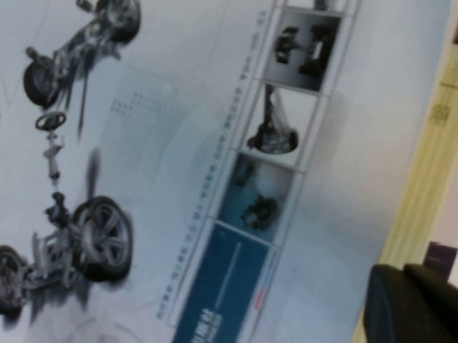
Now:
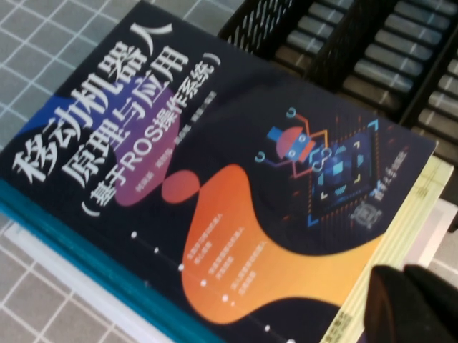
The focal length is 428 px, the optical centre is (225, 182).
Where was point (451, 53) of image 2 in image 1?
out of view
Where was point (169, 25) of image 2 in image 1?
out of view
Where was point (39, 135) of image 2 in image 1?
out of view
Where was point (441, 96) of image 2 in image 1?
out of view
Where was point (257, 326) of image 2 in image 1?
out of view
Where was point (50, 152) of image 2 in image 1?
out of view
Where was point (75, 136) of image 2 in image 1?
out of view
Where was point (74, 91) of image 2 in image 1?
out of view
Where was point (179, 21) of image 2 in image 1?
out of view
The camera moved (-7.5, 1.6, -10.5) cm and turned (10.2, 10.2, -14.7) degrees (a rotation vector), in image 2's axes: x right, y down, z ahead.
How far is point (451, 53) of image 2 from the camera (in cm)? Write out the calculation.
In image 1: out of view, so can't triangulate
Depth by eye ≈ 46.3 cm
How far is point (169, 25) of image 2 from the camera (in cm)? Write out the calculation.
In image 1: out of view, so can't triangulate
Depth by eye ≈ 33.7 cm
